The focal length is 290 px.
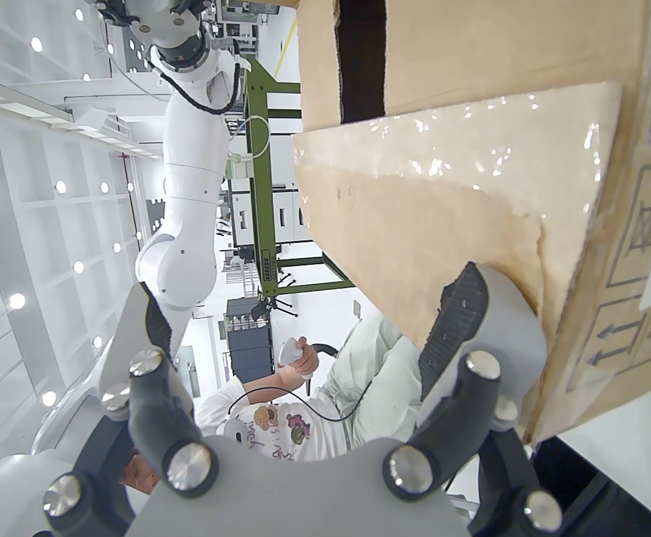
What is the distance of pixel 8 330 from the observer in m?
3.755

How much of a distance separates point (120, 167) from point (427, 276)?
8.140 m

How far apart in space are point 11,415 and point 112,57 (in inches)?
253.68

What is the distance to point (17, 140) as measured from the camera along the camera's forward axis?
3.736m

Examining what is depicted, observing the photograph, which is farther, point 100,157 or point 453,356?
point 100,157

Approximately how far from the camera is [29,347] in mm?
4005

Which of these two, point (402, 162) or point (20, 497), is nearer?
point (402, 162)

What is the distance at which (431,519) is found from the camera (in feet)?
0.168

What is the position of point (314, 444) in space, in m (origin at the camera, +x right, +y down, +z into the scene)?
(-0.030, 0.437, 0.711)

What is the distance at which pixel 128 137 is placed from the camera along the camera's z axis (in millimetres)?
5725

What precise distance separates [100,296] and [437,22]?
695.6 centimetres

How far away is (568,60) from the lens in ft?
0.223

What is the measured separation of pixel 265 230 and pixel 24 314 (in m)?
5.369

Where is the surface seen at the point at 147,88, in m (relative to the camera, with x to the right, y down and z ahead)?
(-3.177, -3.200, 4.809)

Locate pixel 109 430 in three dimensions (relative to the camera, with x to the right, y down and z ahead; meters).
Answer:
(-0.056, 0.042, 0.070)

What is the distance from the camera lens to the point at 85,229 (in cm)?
512.8

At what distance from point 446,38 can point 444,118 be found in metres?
0.028

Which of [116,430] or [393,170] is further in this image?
[393,170]

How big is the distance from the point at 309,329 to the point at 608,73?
365.1cm

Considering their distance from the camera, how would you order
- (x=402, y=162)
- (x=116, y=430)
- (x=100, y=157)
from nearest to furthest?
(x=116, y=430), (x=402, y=162), (x=100, y=157)

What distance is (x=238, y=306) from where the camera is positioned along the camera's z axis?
570.4cm

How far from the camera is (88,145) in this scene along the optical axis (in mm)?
5342

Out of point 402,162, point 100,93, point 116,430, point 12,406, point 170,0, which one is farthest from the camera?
point 100,93
